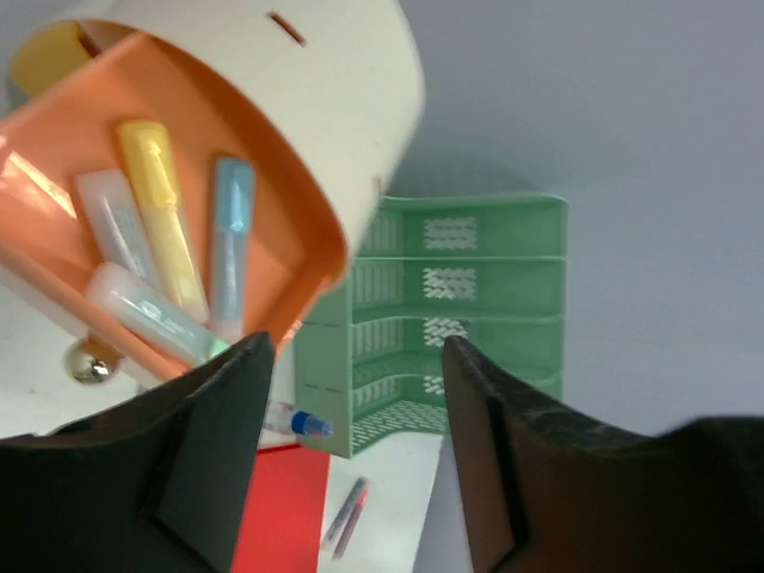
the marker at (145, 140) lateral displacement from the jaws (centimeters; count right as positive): -11.3
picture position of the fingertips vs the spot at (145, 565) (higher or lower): higher
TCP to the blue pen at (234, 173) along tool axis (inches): 6.1
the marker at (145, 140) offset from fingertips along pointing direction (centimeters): 13.0
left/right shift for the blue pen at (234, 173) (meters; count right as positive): -0.081
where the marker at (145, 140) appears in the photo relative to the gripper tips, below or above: above
